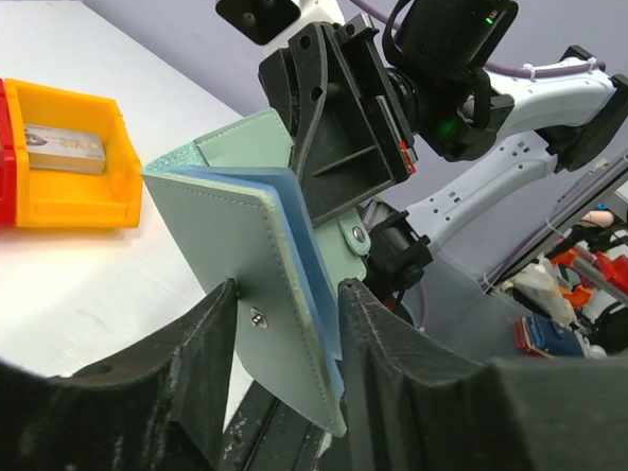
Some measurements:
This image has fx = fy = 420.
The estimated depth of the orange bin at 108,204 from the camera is 45.8 centimetres.
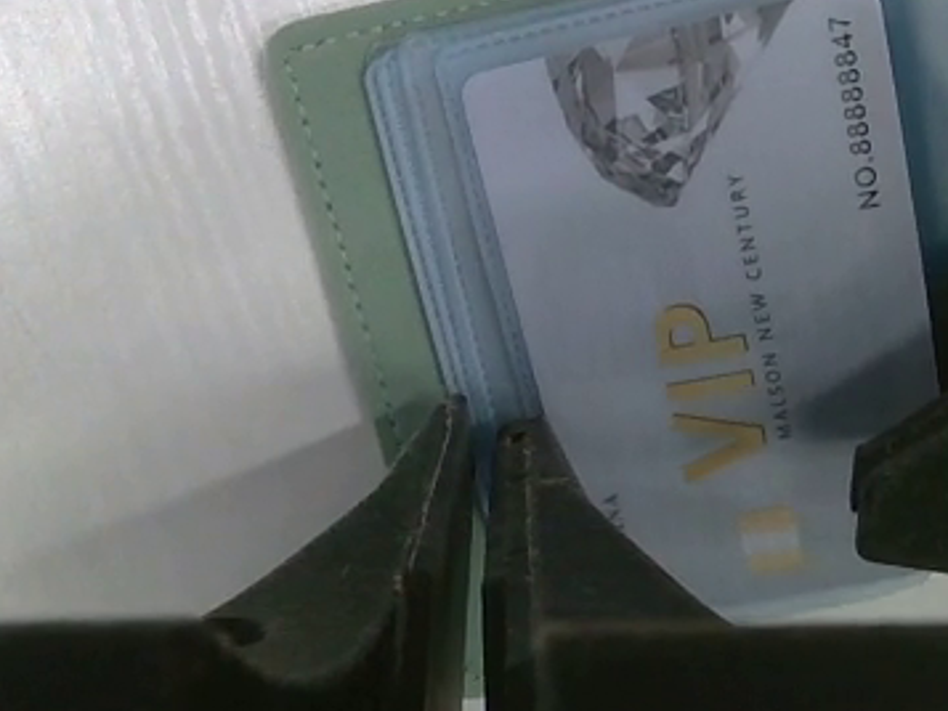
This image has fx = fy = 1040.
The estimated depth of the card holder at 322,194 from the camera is 14.4 centimetres.
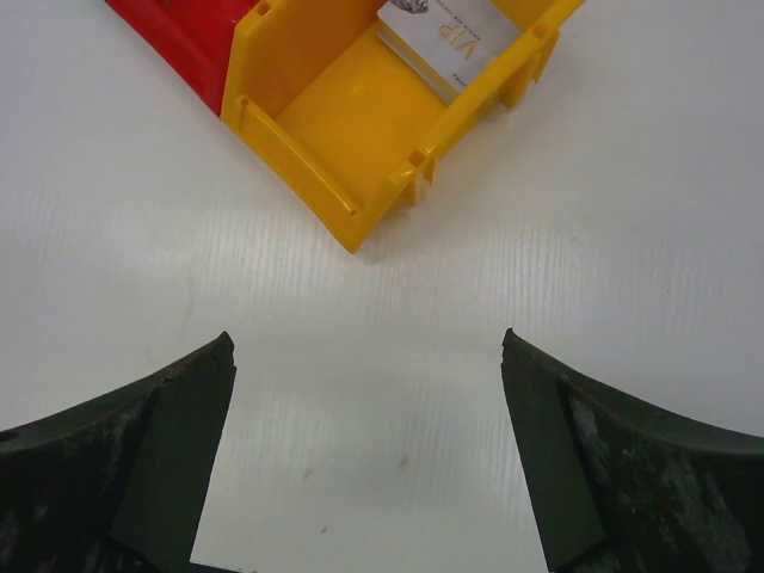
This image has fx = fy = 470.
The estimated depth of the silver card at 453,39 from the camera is 28.3 centimetres.
